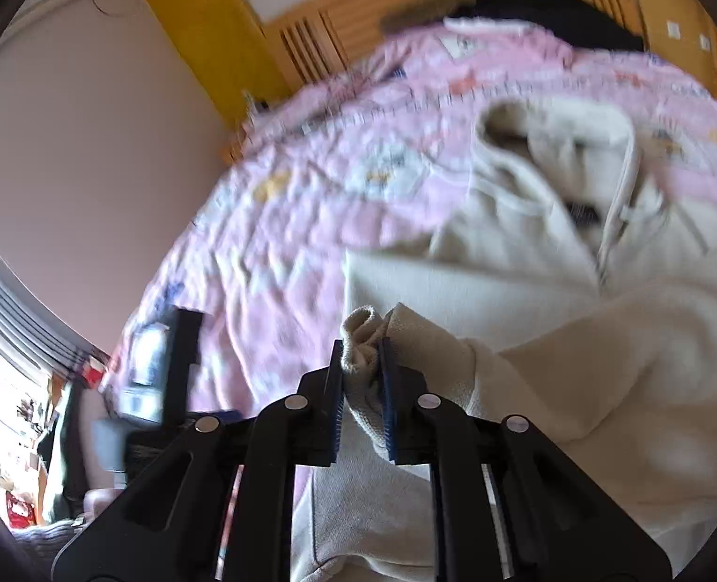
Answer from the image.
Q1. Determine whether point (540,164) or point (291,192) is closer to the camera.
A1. point (540,164)

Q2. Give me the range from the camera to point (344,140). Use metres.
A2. around 0.58 metres

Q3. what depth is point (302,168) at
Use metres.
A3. around 0.57 metres

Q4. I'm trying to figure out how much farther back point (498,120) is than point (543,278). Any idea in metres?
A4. around 0.11 metres

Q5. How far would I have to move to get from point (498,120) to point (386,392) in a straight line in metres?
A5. around 0.42 metres

